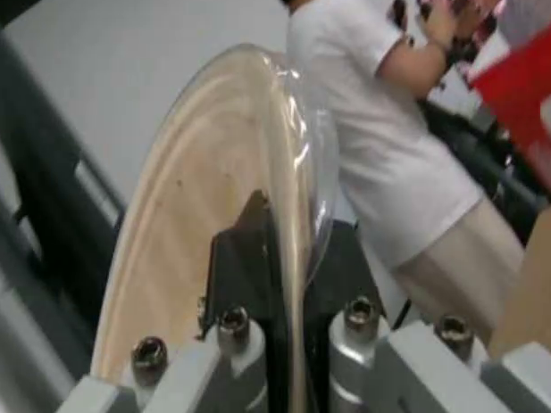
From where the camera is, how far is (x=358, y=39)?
3.899ft

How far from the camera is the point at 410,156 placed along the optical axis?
119.9cm

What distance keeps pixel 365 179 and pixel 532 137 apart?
3.004ft

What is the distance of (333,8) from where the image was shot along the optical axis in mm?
1222

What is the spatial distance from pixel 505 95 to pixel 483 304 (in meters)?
0.945

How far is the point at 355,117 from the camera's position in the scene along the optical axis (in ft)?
3.992

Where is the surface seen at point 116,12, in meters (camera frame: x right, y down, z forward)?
(-1.058, -0.968, 2.773)

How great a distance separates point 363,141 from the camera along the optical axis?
1.222m

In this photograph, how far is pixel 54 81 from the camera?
254.5 cm

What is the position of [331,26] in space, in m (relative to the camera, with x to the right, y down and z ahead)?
(0.156, -0.379, 1.217)

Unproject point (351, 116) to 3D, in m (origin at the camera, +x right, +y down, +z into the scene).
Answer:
(0.209, -0.188, 1.222)

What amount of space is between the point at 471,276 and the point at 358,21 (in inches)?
22.99

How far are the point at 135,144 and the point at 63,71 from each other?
56.8 centimetres

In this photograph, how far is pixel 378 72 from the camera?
118.3 centimetres

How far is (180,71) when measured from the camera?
2.797m

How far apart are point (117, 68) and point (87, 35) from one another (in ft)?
0.863

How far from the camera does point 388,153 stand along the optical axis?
1207mm

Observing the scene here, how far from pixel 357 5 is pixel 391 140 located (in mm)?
299
